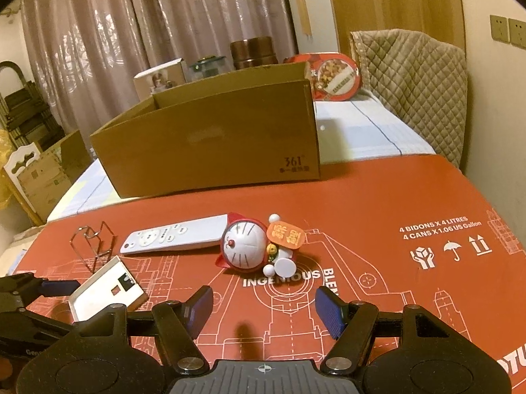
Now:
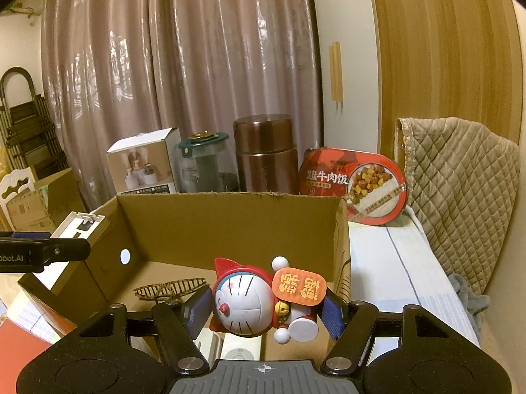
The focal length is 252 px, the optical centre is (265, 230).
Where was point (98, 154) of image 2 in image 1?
[96, 116]
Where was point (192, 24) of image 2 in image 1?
out of view
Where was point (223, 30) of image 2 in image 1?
out of view
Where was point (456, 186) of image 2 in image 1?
[406, 76]
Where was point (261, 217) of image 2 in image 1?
[258, 81]
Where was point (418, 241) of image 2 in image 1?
[376, 106]
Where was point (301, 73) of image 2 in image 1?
[274, 19]
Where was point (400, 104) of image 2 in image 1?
[351, 23]
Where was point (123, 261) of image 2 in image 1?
hidden
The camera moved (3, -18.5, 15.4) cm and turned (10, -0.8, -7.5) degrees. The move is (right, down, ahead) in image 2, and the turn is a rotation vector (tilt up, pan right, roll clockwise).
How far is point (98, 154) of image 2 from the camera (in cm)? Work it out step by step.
Same point in image 1: (96, 116)
Lens distortion: too large to triangulate
Depth ≈ 136.4 cm
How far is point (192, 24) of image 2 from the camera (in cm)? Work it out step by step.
Same point in image 1: out of view, so can't triangulate
Depth ≈ 96.2 cm
